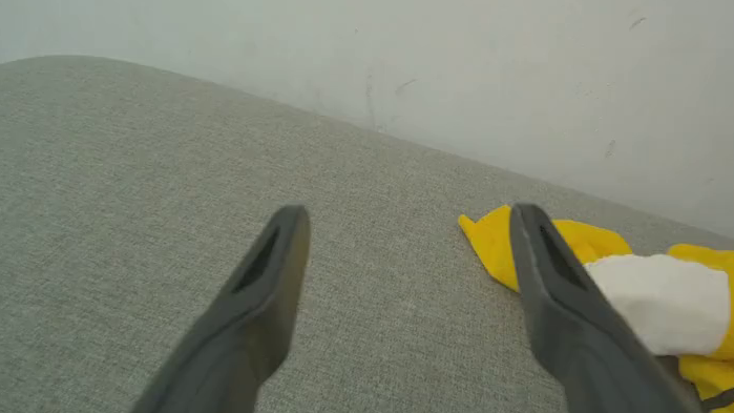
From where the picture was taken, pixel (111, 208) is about 29.3 centimeters away.
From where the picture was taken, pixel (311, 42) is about 55.3 centimeters away.
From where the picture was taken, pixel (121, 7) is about 60.0 centimeters away.
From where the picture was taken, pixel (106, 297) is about 24.3 centimeters away.
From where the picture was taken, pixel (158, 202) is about 30.2 centimeters away.
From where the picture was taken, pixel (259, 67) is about 59.0 centimeters away.
